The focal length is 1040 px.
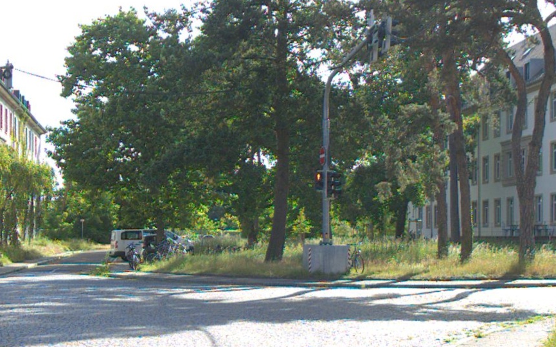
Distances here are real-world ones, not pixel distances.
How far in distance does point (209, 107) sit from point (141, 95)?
11594mm

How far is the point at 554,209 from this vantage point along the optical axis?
75.8 meters

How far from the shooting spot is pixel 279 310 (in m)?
21.0

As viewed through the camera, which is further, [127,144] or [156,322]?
[127,144]

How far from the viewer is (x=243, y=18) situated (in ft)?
127

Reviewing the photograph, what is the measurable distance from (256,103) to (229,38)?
2557 millimetres

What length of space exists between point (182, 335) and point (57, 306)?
7.33 meters

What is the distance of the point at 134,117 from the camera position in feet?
170

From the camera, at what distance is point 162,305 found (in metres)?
22.3

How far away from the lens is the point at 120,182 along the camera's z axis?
55684 mm

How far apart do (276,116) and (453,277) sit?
32.6 feet

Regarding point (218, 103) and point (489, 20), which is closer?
point (489, 20)

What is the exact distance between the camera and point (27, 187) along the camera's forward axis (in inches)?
2491

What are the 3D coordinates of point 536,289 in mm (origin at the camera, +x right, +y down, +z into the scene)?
(7110, 3069, 29159)

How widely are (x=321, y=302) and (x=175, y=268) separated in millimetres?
16489

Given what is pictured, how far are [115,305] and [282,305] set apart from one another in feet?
11.9

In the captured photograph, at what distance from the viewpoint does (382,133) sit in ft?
128

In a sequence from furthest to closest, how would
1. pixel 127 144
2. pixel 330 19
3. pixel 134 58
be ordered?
pixel 134 58 > pixel 127 144 > pixel 330 19

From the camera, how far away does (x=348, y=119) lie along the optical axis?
37.9 metres

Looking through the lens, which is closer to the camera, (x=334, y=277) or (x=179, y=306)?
(x=179, y=306)

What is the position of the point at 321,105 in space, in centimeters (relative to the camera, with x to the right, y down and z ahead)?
(155, -233, 3807)

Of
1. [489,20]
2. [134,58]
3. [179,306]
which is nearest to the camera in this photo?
[179,306]

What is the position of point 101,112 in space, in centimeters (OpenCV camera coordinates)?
(-887, -296, 5209)
